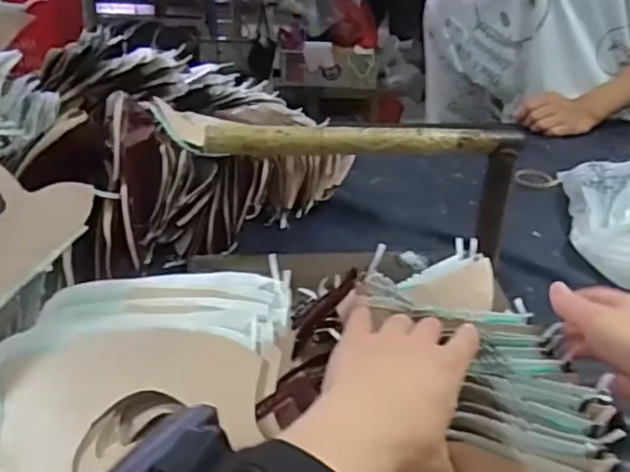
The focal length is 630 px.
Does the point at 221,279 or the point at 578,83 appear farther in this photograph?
the point at 578,83

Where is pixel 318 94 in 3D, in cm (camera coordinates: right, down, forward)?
(1.5, -57.7, 256.2)

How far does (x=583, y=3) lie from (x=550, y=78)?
12.9 cm

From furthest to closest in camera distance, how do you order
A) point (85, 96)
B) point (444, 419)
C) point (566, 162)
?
point (566, 162) → point (85, 96) → point (444, 419)

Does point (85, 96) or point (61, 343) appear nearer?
point (61, 343)

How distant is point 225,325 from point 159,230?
208 millimetres

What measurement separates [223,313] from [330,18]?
2.203 m

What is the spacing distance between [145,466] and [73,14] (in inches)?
93.75

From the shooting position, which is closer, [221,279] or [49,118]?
[221,279]

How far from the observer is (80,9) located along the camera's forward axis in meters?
2.331

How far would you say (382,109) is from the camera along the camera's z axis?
273.5 centimetres

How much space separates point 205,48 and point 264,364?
2403mm

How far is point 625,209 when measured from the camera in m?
0.685

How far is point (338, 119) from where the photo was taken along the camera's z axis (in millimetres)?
2704

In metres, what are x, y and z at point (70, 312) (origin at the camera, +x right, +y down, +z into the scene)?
(-0.166, 0.052, 0.444)

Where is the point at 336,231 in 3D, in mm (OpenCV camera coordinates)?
(24, -5, 680)

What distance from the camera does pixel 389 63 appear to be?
2790 millimetres

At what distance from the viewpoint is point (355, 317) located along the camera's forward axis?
42.2 centimetres

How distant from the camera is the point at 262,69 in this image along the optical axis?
2.556 metres

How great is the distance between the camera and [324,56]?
8.235 feet

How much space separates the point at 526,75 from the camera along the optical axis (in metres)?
1.064

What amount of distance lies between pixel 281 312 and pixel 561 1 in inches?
31.77

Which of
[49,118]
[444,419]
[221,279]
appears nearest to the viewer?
[444,419]
